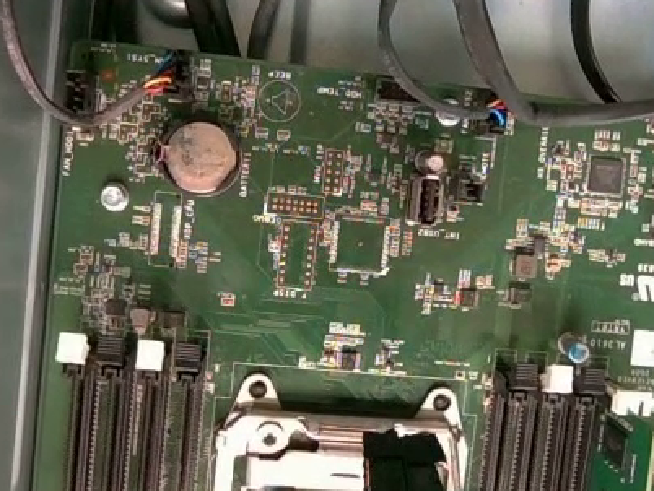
### how far away is the spot at pixel (545, 308) from the camera in this shot
I need it in cm. Roughly is fine. Leave out the unit.
20

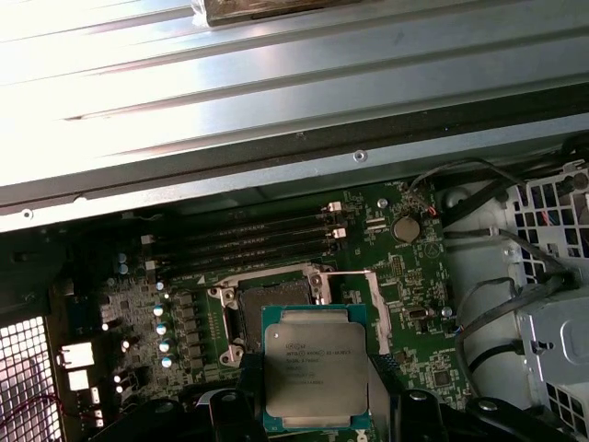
### how far away is the spot at pixel (335, 42) from the camera in this shot
I need it in cm. Roughly is fine. Leave out the unit.
30

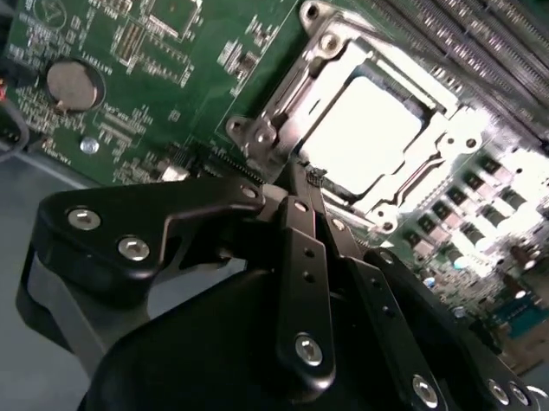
### how far away is the spot at pixel (410, 47) from the camera in this shot
I need it in cm. Roughly is fine. Leave out the unit.
14

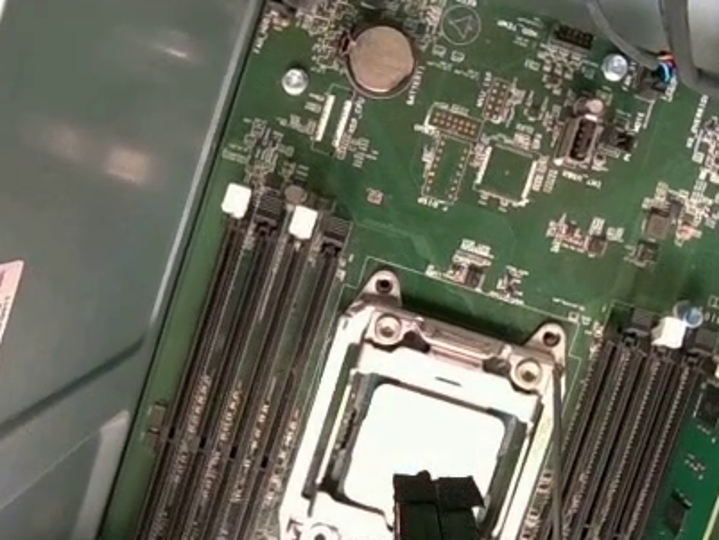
### how far away is the spot at pixel (495, 140) from the camera in this shot
I need it in cm. Roughly is fine. Leave out the unit.
22

